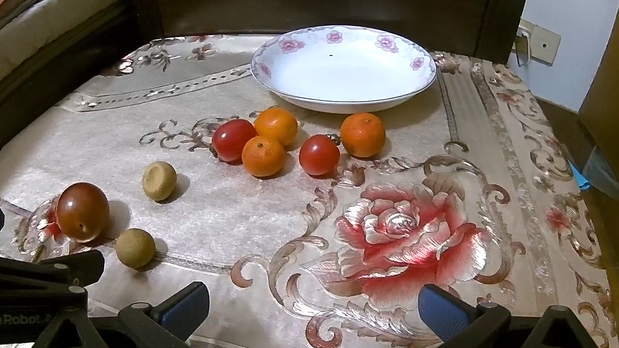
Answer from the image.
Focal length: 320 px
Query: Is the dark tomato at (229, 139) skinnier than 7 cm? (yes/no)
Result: Yes
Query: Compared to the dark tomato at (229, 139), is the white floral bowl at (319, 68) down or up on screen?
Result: Up
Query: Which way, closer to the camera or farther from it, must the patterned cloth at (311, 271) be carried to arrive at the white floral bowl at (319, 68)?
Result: Farther
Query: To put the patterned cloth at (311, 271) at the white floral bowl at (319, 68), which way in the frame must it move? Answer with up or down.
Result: Up
